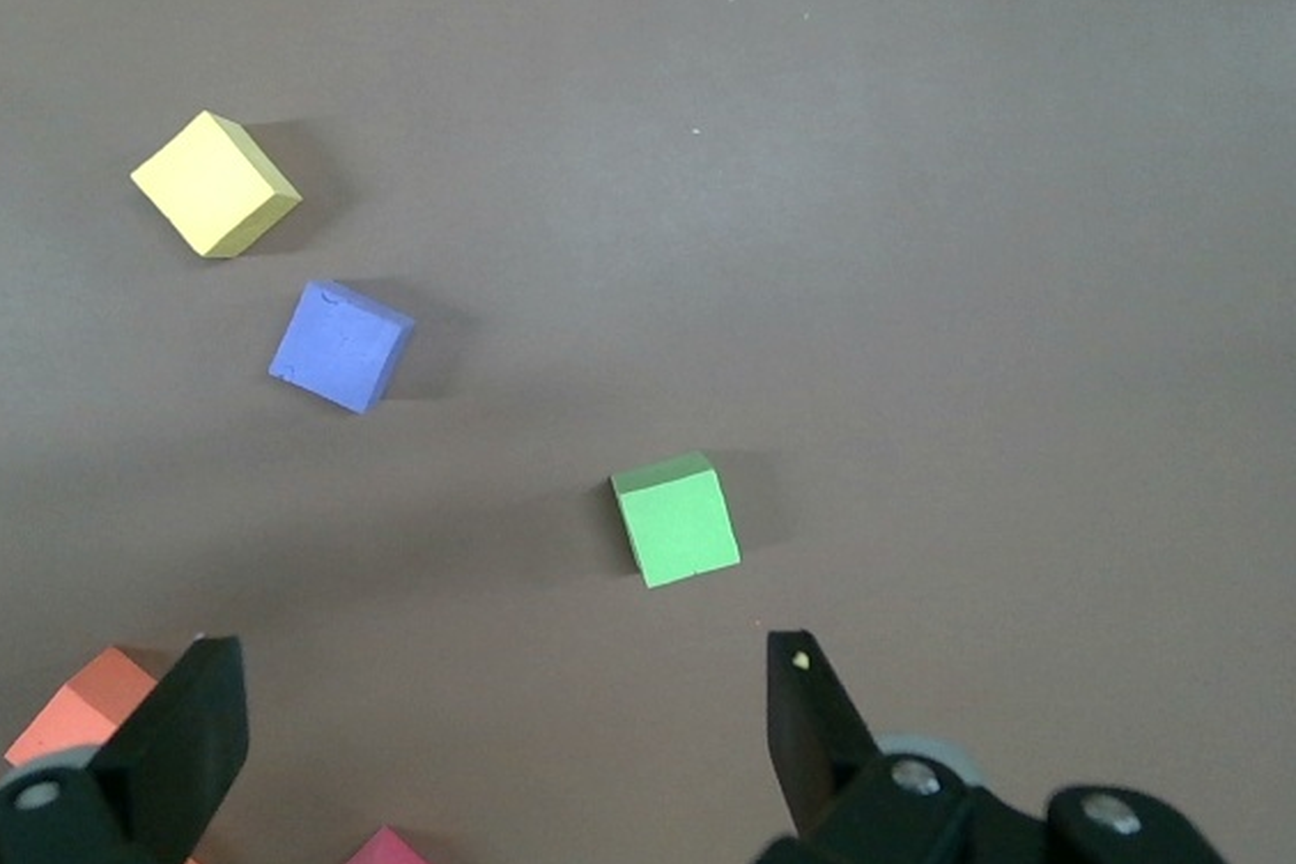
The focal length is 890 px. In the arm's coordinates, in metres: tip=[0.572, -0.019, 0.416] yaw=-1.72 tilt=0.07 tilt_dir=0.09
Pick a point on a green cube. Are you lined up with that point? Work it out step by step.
Green cube: at (674, 520)
Spot straight below the gripper: (555, 383)
Gap right in the picture ≈ 0.071 m
Gap up in the picture ≈ -0.076 m
Picture right, in the arm's axes = (cos(yaw), sin(yaw)) = (cos(-1.72), sin(-1.72)) = (-0.149, -0.989)
Picture up, in the arm's axes = (-sin(yaw), cos(yaw)) = (0.989, -0.149)
Move = gap right × picture right + gap up × picture up = 0.071 × (-0.149, -0.989) + (-0.076) × (0.989, -0.149) = (-0.086, -0.059) m
Goal = tip + move = (0.572, -0.019) + (-0.086, -0.059) = (0.486, -0.078) m
Length of the move = √((-0.086)² + (-0.059)²) = 0.104 m
Lined up (within 0.02 m)? 0.104 ≥ 0.02, so no
